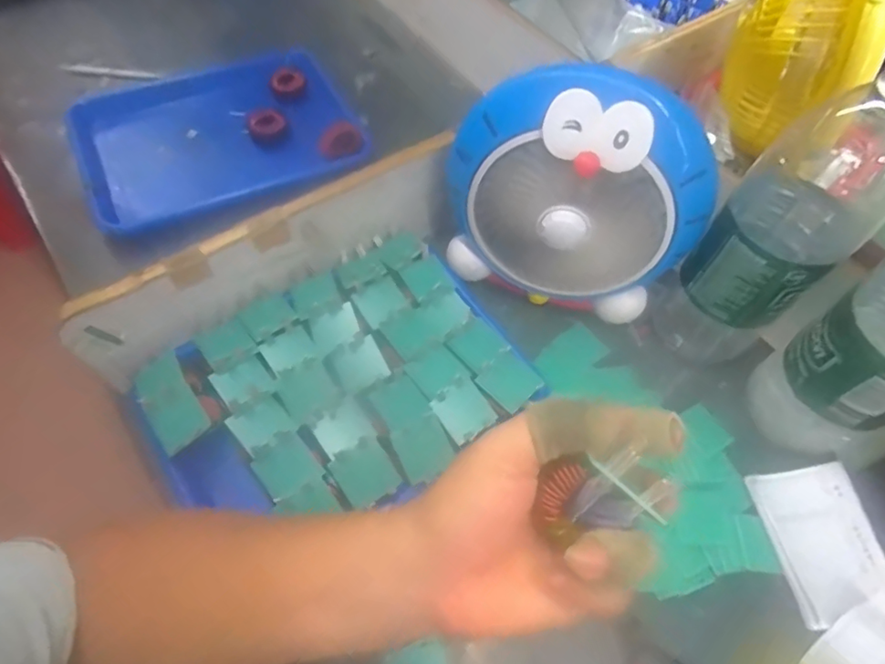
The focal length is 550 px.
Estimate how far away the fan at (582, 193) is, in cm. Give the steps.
Endpoints: (446, 188), (719, 188)
Real size ≈ 25.7 cm
Size in the image = 719 − 446 = 273 px
Depth = focal length × real size / size in the image = 550 × 25.7 / 273 = 51.8 cm
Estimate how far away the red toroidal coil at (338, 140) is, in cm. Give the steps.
Endpoints: (318, 141), (364, 141)
Real size ≈ 5.7 cm
Size in the image = 364 − 318 = 46 px
Depth = focal length × real size / size in the image = 550 × 5.7 / 46 = 68.2 cm
